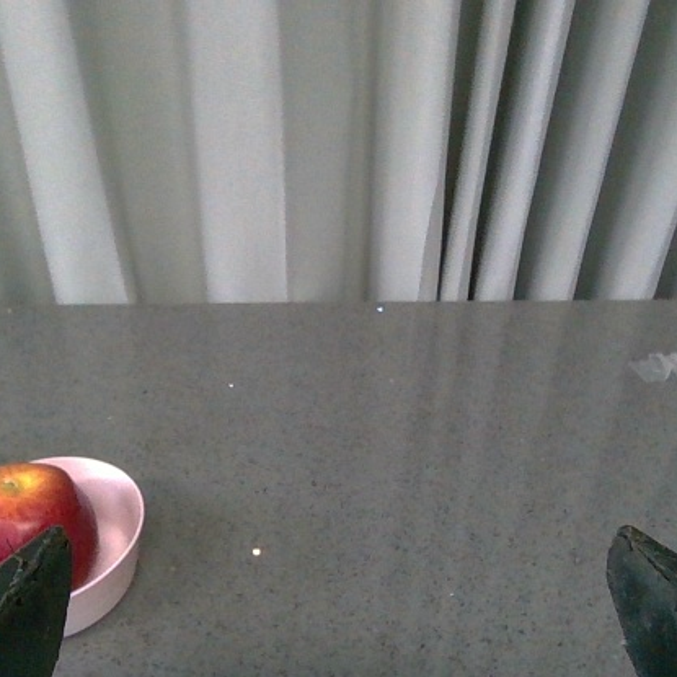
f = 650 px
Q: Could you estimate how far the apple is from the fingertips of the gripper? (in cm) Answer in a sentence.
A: From the end effector fingertips to the apple it is 29.3 centimeters.
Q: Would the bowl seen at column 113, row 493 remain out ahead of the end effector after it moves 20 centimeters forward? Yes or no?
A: Yes.
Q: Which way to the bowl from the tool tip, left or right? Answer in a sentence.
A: The bowl lies to the gripper's left.
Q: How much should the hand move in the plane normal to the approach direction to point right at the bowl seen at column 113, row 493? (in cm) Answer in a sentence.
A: To line the gripper up with the bowl seen at column 113, row 493 in its own frame, it should move 12.1 centimeters left and 19.3 centimeters down.
